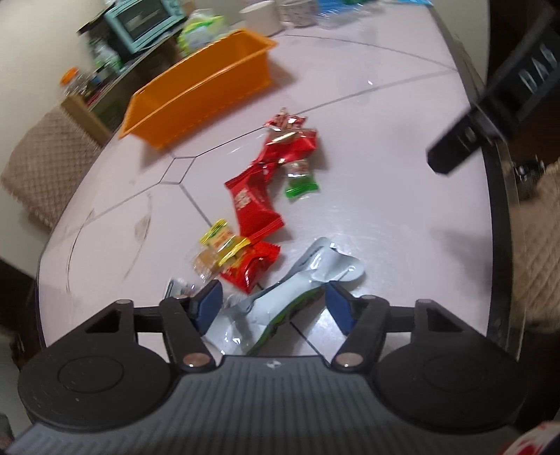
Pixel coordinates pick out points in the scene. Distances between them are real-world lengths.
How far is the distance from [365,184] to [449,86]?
206 mm

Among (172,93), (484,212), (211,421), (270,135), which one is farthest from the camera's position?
(172,93)

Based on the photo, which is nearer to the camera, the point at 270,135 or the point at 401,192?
the point at 401,192

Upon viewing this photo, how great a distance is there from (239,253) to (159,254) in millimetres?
113

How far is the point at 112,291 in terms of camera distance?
0.894 ft

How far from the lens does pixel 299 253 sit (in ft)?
0.70

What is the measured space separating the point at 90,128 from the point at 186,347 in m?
1.21

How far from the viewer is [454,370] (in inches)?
1.81

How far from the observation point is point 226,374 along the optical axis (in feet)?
0.18

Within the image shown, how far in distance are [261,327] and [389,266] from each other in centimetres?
10.3

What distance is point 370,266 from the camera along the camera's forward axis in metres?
0.19

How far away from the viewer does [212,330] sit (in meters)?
0.17

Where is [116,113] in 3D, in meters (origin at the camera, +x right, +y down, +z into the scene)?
(-0.917, -0.627, 1.220)

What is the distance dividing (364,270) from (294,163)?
11.9 centimetres

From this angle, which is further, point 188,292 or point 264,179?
point 264,179

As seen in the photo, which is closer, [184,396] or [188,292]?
[184,396]

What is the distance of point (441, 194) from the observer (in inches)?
7.52

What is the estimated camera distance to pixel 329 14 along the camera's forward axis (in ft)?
1.39

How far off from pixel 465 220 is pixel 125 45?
1464 mm

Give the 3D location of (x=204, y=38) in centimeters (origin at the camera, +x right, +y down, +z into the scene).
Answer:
(-17.2, -45.5, 51.6)

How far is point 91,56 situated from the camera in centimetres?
95.6

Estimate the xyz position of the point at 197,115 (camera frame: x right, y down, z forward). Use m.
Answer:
(-0.121, -0.168, 0.376)

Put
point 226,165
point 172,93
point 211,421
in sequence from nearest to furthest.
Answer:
1. point 211,421
2. point 226,165
3. point 172,93
